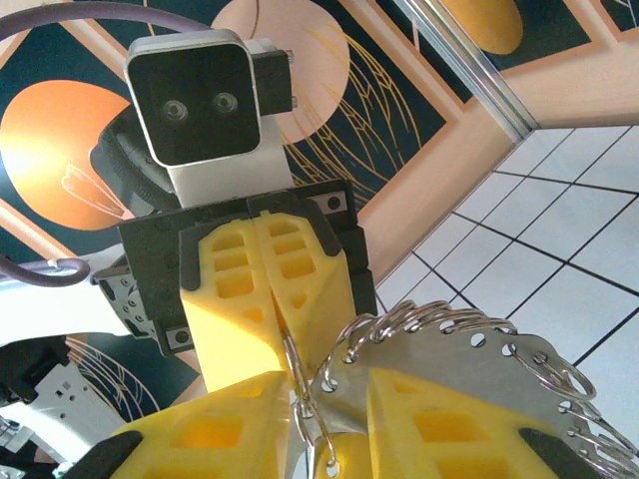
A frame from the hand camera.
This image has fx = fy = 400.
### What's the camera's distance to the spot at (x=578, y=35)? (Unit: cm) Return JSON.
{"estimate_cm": 47.9}

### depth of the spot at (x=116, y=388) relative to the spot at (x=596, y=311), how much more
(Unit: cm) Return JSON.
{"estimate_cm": 46.6}

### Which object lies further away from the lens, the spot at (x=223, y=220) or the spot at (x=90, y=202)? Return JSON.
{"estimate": "spot at (x=90, y=202)"}

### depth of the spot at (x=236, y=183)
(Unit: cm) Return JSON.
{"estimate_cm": 16.7}

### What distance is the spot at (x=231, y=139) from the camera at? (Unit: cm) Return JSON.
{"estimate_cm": 15.1}

